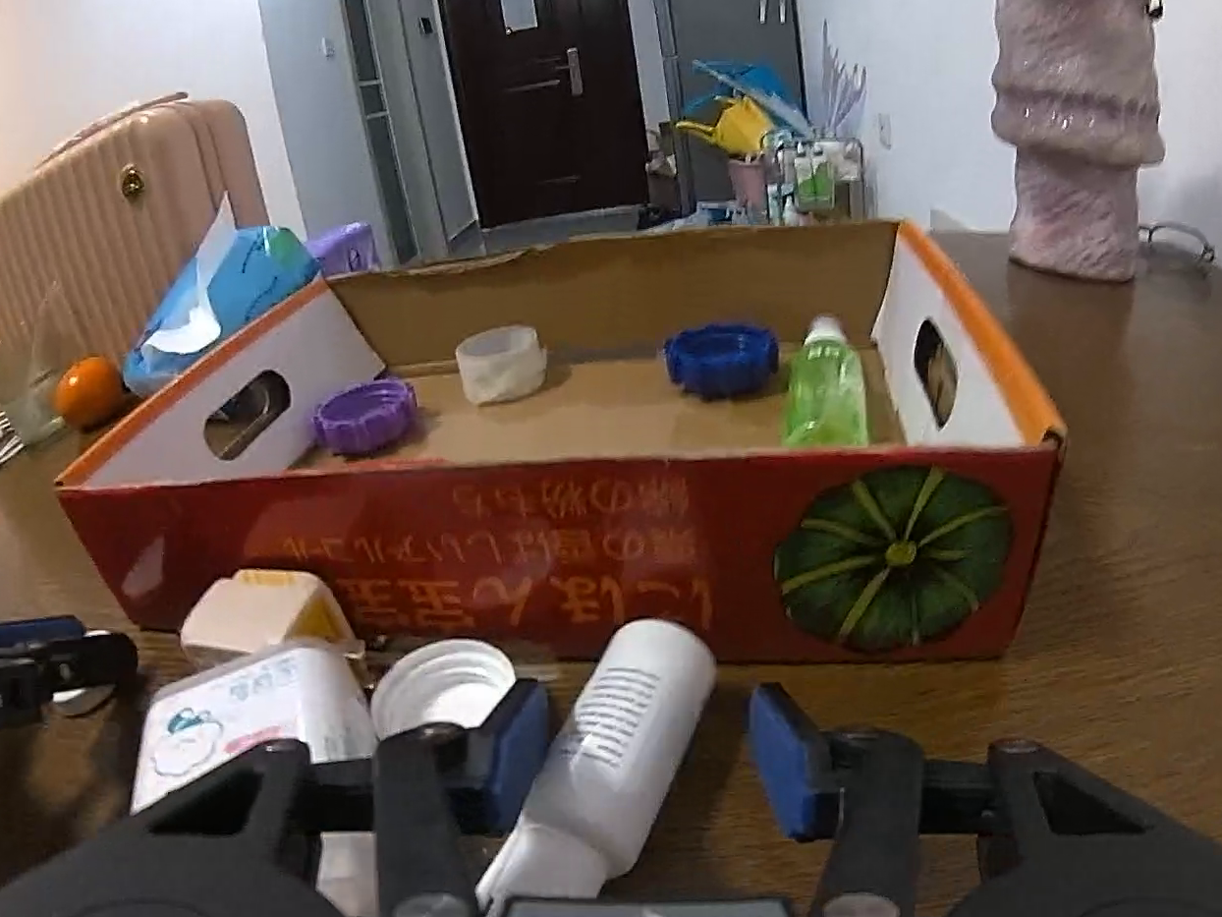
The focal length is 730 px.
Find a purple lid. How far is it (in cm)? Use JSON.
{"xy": [365, 418], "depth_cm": 32.4}
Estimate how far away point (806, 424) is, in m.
0.252
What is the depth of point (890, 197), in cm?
163.7
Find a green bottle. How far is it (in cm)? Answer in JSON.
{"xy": [824, 414], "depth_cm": 25.1}
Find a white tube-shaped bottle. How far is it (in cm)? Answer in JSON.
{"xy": [611, 764], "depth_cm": 13.6}
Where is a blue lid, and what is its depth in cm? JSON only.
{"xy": [721, 360], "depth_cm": 32.4}
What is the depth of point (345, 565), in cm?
19.8
